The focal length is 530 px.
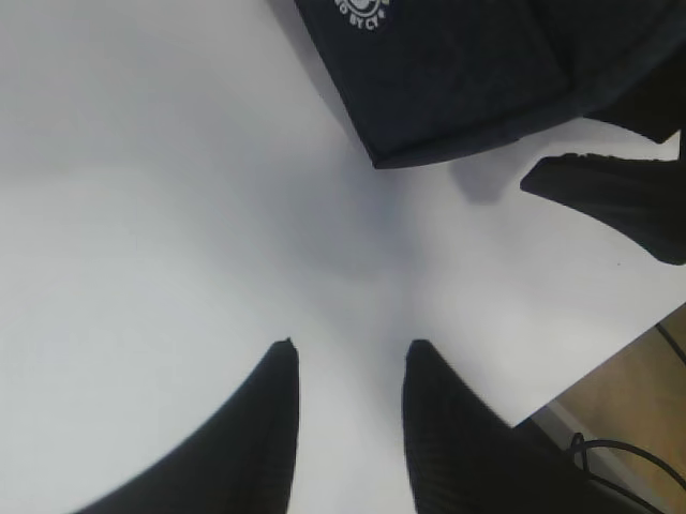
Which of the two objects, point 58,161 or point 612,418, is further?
point 612,418

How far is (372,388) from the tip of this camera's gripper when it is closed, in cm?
15.2

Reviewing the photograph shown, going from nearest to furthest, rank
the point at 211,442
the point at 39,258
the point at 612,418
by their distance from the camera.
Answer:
the point at 211,442, the point at 39,258, the point at 612,418

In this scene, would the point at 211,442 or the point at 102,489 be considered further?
the point at 102,489

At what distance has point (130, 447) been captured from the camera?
235 mm

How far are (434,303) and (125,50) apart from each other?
0.19 metres

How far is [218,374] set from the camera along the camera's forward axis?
0.804 ft

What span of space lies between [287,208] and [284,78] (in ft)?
0.20

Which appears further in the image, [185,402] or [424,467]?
[185,402]

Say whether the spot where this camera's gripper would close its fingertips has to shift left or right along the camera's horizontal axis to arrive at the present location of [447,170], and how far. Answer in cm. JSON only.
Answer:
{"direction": "right", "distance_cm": 5.2}

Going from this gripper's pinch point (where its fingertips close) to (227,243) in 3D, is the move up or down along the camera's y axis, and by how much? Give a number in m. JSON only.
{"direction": "up", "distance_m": 0.033}

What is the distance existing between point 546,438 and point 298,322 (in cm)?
55.0

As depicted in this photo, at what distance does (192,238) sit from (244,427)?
0.17 metres

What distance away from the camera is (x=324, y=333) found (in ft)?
0.85

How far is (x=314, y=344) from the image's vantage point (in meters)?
0.26

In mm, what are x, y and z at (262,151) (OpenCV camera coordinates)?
(-38, -42, 250)

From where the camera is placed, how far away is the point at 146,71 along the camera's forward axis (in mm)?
236

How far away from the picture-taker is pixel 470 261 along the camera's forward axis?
0.28m

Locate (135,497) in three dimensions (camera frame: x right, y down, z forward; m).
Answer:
(-0.025, 0.031, 0.064)

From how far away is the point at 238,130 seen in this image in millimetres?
247

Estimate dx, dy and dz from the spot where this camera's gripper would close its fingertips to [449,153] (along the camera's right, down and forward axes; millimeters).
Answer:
(37, -67, 76)

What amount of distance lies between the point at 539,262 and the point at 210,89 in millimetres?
194

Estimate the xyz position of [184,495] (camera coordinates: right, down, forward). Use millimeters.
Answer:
(-19, 31, 64)

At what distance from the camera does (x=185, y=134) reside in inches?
9.48

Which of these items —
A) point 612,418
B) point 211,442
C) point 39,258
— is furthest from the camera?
point 612,418

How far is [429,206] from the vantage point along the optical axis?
0.27m

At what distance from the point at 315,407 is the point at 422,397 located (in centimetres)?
17.3
